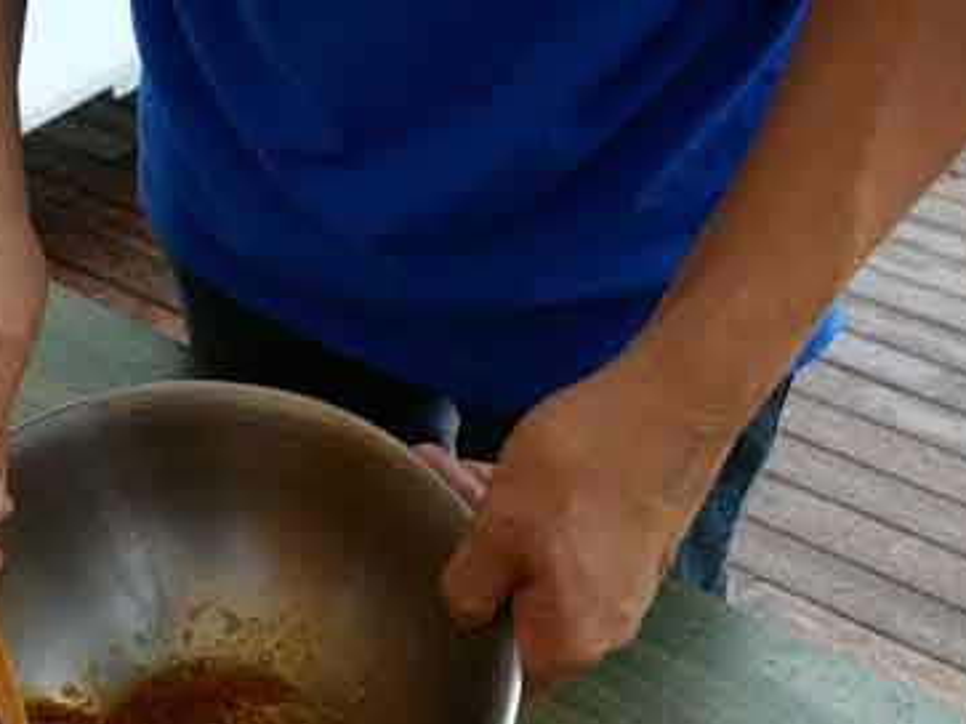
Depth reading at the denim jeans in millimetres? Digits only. 922
